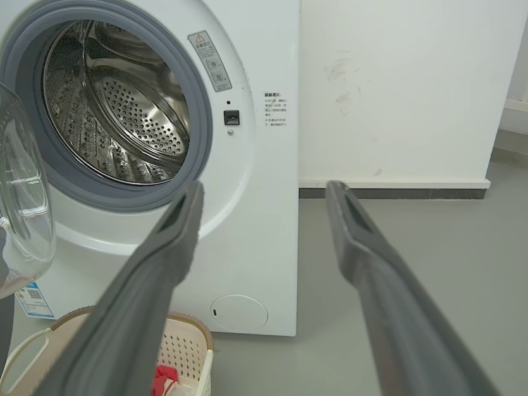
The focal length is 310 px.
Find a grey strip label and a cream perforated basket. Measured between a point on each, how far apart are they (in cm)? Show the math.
Grey strip label: pixel (200, 40), depth ≈ 41.6 cm
Cream perforated basket: pixel (186, 347), depth ≈ 56.2 cm
Gap across the image ≈ 49.6 cm
Depth gap = 56.2 − 41.6 = 14.6 cm
Total distance = √(gap across the image² + depth gap²) = √(49.6² + 14.6²) = 51.7 cm
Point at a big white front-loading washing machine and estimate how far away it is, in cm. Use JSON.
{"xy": [155, 29], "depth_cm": 41.3}
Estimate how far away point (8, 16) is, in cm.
42.8
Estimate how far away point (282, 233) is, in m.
0.518
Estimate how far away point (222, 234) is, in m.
0.531
